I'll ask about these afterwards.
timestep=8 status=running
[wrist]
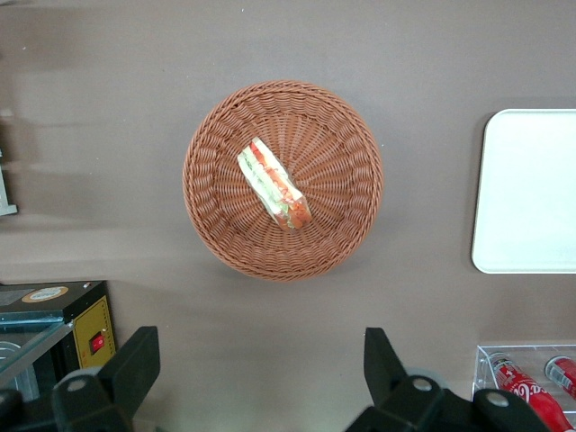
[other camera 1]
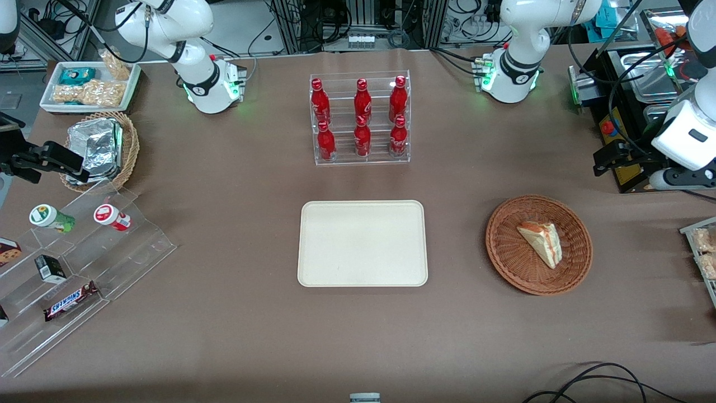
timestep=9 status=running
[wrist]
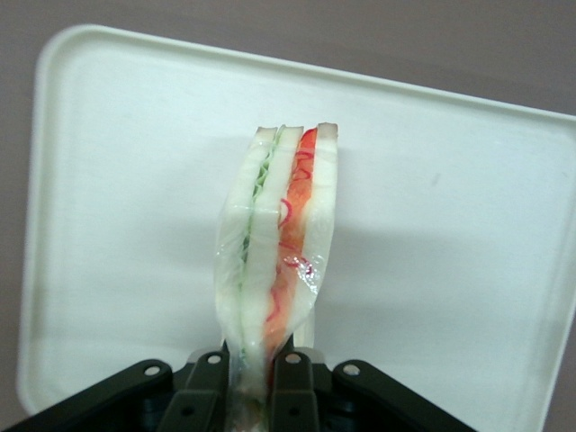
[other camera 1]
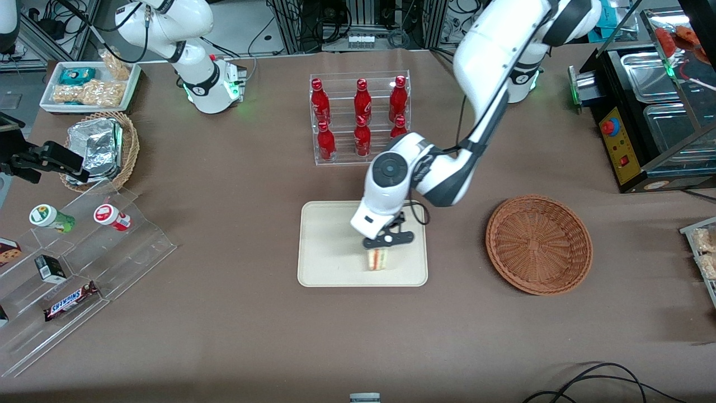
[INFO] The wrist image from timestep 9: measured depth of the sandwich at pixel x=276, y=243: 129 mm
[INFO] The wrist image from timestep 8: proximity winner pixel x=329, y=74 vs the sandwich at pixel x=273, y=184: The sandwich at pixel x=273, y=184
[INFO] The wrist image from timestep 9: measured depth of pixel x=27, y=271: 235 mm
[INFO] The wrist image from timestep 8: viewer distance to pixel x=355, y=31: 520 mm
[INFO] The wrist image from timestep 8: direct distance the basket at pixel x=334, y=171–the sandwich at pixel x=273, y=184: 134 mm
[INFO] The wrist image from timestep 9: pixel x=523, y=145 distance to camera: 252 mm
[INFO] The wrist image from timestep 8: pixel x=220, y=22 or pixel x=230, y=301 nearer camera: Pixel x=220, y=22
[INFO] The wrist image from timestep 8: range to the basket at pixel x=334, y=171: 551 mm
